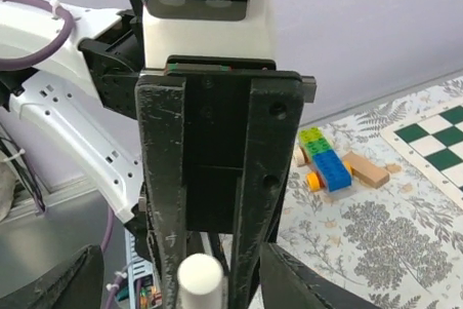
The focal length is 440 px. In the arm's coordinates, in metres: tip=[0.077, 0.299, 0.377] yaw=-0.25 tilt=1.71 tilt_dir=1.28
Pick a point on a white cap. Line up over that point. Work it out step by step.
White cap: pixel (201, 270)
Where the gripper would land: (190, 273)
Error right in the image ≈ 0.004 m
Error up in the image ≈ 0.000 m
Image right, in the arm's axes = (cos(yaw), sin(yaw)) = (cos(-0.25), sin(-0.25)) = (0.969, -0.247)
Image up, in the arm's axes = (-sin(yaw), cos(yaw)) = (0.247, 0.969)
Move = error right × image right + error up × image up = 0.004 × (0.969, -0.247) + 0.000 × (0.247, 0.969) = (0.004, -0.001) m
New position = tip + move = (0.077, 0.299) + (0.004, -0.001) = (0.081, 0.298) m
Length of the move = √(0.004² + (-0.001)²) = 0.004 m
Lined up to begin with (within 0.02 m)? 0.004 < 0.02, so yes
